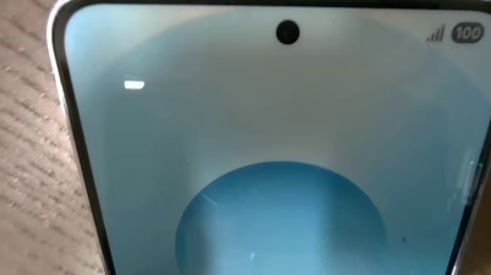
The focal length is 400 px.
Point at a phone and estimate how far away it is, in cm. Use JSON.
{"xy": [285, 111], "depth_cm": 5.9}
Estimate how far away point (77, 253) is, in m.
0.092
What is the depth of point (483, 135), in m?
0.062
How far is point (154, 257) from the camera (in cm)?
7.4
